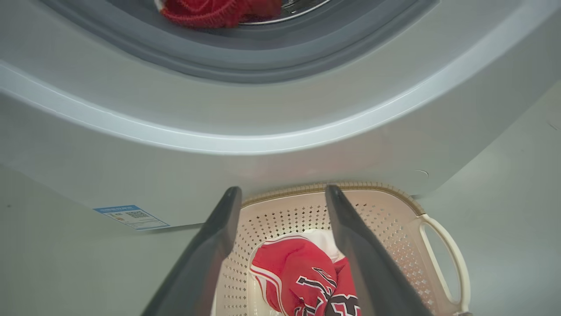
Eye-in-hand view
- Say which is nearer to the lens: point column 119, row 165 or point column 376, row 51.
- Point column 376, row 51.
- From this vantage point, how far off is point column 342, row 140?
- 232 millimetres.
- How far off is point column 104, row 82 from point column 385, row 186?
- 318 millimetres.
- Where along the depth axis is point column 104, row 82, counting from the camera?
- 163 millimetres.
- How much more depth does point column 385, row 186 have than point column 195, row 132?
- 65 millimetres.
